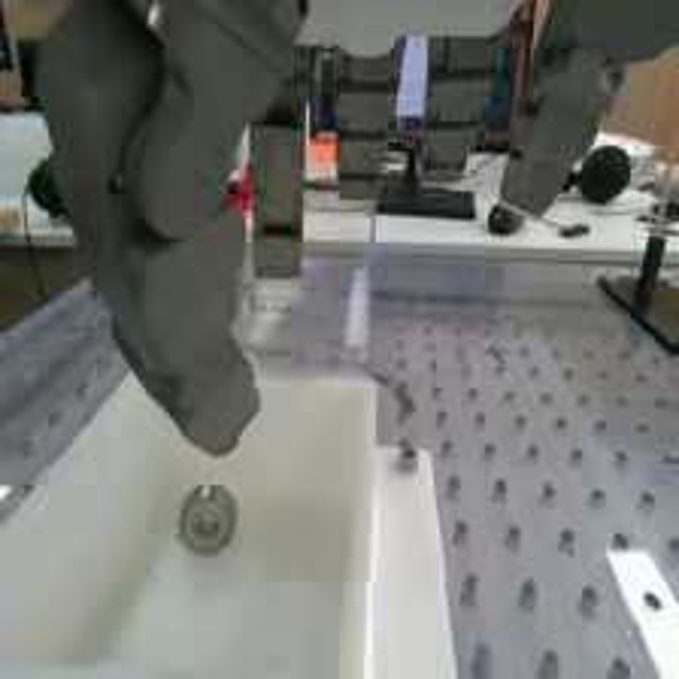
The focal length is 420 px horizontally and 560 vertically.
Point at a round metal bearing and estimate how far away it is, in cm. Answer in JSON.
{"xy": [207, 519], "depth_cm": 18.5}
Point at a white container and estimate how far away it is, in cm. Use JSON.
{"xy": [310, 441], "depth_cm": 17.6}
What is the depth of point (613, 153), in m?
0.97
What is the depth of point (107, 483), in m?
0.16
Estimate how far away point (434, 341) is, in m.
0.34
